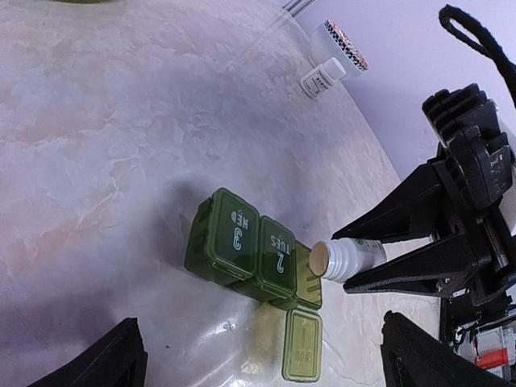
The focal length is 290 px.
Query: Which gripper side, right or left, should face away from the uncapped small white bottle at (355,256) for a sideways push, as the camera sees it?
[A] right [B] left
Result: B
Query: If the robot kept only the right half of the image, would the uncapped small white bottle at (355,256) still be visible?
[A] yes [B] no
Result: A
